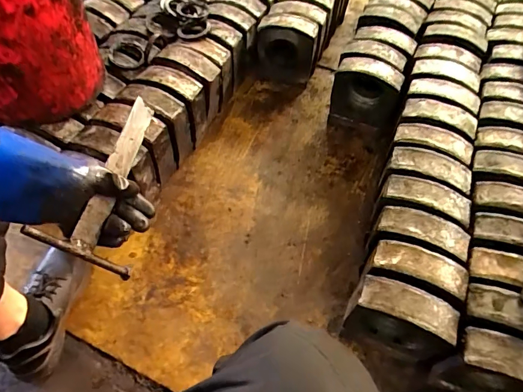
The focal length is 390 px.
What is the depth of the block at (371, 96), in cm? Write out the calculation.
Edge pixels: (332, 82), (398, 100)
Physical size: about 17.8 cm
Size in pixels = sqrt((398 - 332)^2 + (100 - 82)^2) = 68 px
Depth = focal length * physical size / size in pixels = 390 * 17.8 / 68 = 102.1 cm
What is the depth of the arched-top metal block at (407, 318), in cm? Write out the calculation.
Edge pixels: (349, 303), (455, 344)
Physical size: about 20.5 cm
Size in pixels = sqrt((455 - 349)^2 + (344 - 303)^2) = 114 px
Depth = focal length * physical size / size in pixels = 390 * 20.5 / 114 = 70.1 cm
